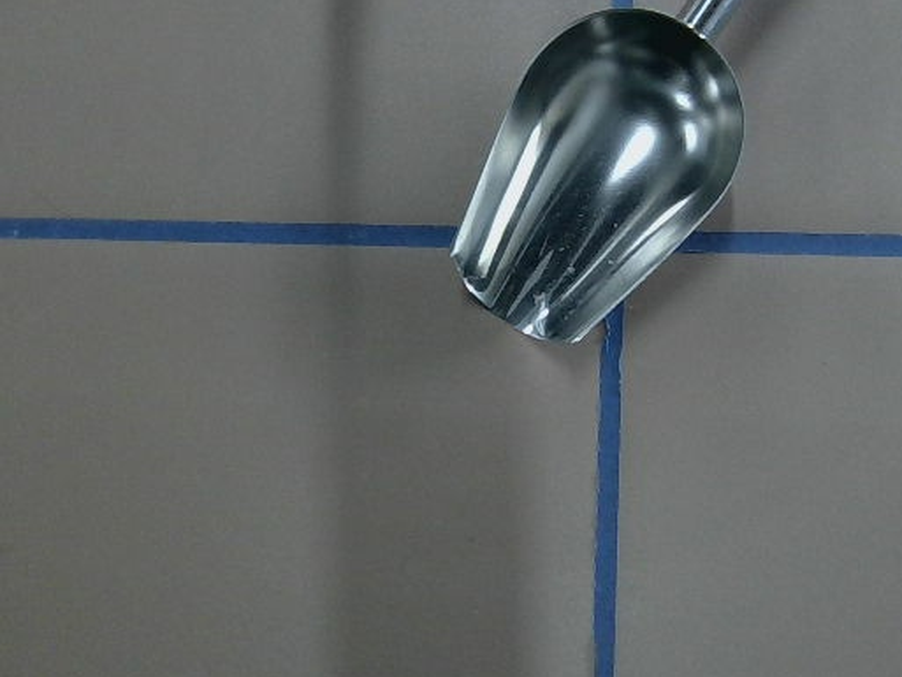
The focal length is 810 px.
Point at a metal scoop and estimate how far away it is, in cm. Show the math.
Position in the image: (607, 199)
Endpoints: (552, 40), (743, 122)
Size in the image = √((743 − 552)² + (122 − 40)²) = 208 px
Physical size ≈ 8.5 cm
Depth = focal length × physical size ÷ size in the image = 810 × 8.5 ÷ 208 = 33.1 cm
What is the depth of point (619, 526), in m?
0.37
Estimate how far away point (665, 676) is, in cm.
36.2
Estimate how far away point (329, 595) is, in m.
0.37
